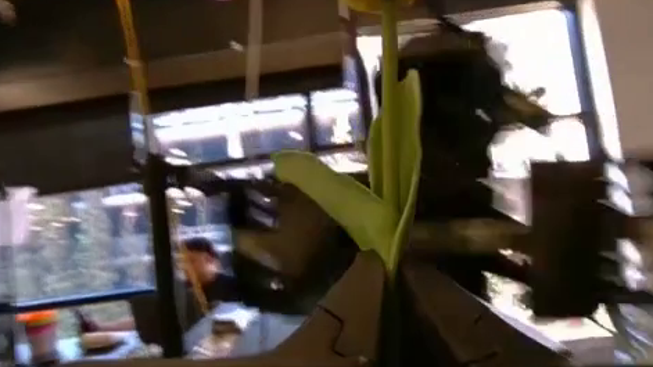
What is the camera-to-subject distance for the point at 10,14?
3123 mm

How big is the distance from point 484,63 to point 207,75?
3.00 meters

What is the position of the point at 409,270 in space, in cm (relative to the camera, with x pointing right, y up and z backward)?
(1.7, -1.8, -9.1)

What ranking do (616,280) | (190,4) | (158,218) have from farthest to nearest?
1. (190,4)
2. (158,218)
3. (616,280)

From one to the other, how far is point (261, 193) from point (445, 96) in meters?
0.09

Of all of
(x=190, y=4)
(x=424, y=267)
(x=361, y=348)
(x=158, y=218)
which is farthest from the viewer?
(x=190, y=4)

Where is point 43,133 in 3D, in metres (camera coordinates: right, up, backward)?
(-1.855, 0.326, -3.048)

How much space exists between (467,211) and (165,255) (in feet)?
2.73

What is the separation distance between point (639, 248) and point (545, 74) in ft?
9.65

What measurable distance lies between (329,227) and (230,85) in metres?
2.94

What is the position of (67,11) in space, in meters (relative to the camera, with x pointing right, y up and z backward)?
(-1.726, 1.147, -3.098)

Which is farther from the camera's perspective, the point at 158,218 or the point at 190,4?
the point at 190,4

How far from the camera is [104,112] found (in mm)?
3033

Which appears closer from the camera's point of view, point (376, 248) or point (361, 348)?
point (361, 348)

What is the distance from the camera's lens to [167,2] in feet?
9.97

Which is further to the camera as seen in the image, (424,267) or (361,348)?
(424,267)

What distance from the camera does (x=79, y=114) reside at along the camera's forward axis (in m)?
3.04

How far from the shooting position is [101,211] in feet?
9.78

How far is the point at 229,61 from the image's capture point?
298.1cm

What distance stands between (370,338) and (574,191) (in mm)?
128

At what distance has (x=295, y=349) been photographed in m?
0.06

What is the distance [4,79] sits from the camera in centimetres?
309.3

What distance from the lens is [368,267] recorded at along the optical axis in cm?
9.1
